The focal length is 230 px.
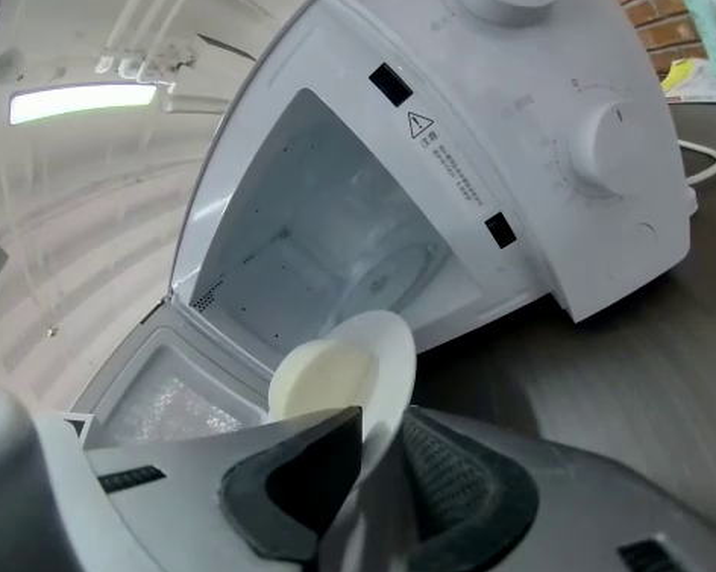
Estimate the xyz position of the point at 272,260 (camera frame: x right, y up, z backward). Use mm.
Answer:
(-158, 48, -413)

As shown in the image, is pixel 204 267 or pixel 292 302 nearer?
pixel 204 267

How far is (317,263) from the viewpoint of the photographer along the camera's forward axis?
1.580ft

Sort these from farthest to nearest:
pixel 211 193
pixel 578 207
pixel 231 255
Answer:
pixel 231 255 > pixel 211 193 > pixel 578 207

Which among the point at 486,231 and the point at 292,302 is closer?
the point at 486,231

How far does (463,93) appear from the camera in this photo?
70 millimetres

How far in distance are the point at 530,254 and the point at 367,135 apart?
0.12 metres

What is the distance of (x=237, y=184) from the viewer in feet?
0.49

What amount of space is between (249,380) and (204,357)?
0.07 metres

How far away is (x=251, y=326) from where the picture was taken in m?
0.33

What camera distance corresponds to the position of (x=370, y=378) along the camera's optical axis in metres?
0.13

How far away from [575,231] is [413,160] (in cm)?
9.1

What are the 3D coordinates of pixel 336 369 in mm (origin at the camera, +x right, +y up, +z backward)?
(-14, -52, -137)

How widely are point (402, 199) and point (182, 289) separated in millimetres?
361

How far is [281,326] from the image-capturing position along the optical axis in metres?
0.37

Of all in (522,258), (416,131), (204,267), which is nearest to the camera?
(416,131)

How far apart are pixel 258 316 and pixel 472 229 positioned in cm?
32.7

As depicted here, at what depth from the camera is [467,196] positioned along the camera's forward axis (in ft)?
0.38

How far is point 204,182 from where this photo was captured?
155 mm

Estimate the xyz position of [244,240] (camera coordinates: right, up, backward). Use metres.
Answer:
(-0.169, 0.068, -0.326)

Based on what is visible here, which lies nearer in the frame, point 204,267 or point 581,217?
point 581,217

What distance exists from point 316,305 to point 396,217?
0.23m

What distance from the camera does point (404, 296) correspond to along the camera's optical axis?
246 millimetres
